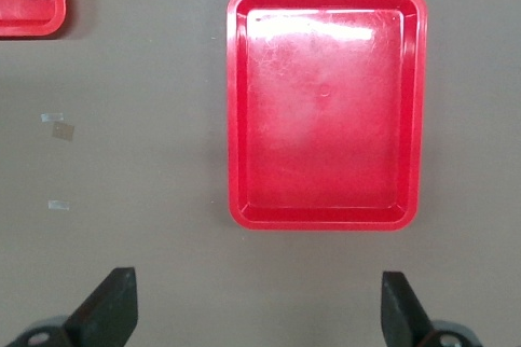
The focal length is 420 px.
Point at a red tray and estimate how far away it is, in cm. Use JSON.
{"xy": [327, 60], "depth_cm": 58.4}
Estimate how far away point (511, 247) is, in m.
0.622
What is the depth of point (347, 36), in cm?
57.9
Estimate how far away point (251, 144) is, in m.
0.601
